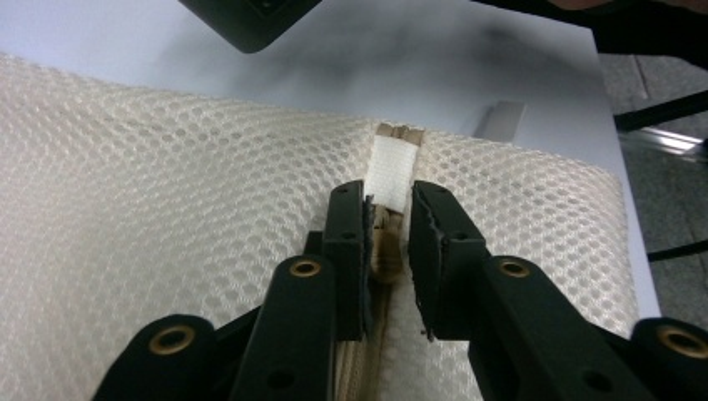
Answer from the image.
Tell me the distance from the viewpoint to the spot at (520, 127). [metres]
0.153 metres
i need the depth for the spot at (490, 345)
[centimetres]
6.3 centimetres
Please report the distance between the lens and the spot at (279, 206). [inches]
3.9 inches
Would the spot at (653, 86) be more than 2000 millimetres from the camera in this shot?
no
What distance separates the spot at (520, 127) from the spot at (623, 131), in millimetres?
1222 millimetres
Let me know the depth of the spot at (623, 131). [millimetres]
1094 millimetres
